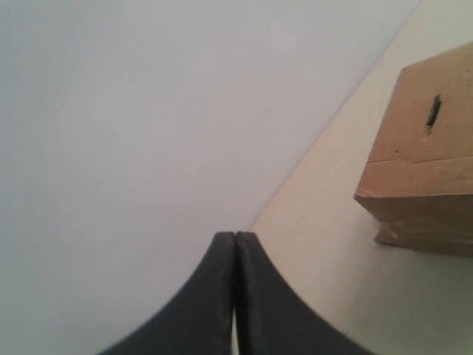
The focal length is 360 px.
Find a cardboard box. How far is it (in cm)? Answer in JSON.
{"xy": [416, 184], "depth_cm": 33.5}
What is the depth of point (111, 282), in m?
0.723
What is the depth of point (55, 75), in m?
0.595
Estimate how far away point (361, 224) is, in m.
0.515
